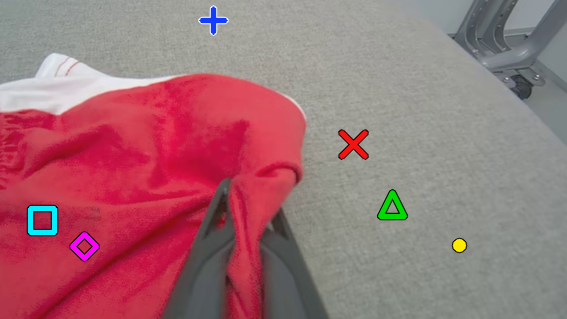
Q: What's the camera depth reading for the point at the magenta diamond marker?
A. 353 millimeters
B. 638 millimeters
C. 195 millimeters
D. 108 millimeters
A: D
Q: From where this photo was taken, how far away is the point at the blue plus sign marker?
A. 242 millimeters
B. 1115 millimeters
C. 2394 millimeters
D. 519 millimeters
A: A
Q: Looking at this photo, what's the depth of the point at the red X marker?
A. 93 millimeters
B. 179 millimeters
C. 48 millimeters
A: B
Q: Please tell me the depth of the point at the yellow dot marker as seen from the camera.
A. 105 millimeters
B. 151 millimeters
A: B
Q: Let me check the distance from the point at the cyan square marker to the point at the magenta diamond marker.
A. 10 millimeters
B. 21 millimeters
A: B
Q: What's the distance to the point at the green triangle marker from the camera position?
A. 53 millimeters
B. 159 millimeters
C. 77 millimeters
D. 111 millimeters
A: B
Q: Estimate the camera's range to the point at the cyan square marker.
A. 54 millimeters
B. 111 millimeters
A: B
